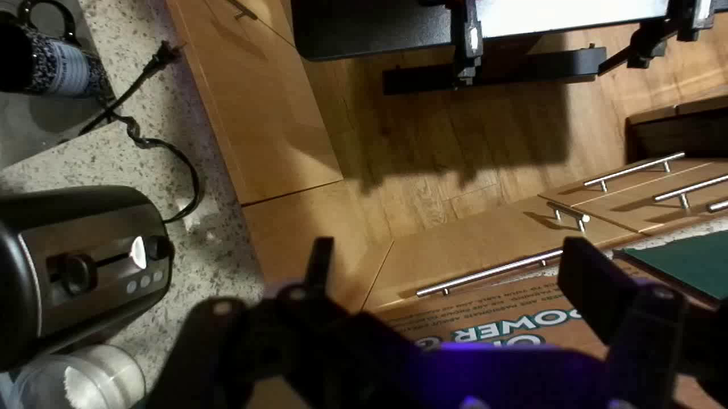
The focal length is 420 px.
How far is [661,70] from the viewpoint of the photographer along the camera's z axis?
3.879 ft

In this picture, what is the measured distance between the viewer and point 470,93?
1.269 m

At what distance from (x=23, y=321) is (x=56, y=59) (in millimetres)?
378

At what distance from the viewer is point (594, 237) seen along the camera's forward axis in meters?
0.571

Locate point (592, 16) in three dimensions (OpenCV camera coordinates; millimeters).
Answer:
(222, -187, 412)

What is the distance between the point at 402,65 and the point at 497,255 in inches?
33.83

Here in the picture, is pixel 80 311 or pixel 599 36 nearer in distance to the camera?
pixel 80 311

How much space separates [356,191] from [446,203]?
29.0 cm

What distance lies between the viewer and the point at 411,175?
1.321m

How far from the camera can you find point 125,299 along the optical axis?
1.427 feet

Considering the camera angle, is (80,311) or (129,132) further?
(129,132)

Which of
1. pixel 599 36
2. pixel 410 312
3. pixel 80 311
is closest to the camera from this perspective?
pixel 80 311

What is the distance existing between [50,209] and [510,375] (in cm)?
43.8

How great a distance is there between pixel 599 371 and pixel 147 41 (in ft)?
1.907

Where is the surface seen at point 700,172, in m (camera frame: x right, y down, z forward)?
(0.594, -0.058, 0.746)

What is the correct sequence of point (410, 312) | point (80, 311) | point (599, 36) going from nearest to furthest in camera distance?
point (80, 311) < point (410, 312) < point (599, 36)

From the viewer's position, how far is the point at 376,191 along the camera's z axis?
4.413ft

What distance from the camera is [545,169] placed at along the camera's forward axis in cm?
125.3

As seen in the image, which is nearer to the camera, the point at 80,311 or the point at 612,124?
the point at 80,311

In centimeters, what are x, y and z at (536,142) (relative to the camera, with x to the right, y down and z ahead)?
(50.7, -18.7, 125.1)

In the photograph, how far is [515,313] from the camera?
36.9cm

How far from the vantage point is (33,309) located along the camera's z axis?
343 mm

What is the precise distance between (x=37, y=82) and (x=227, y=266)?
34.6 cm
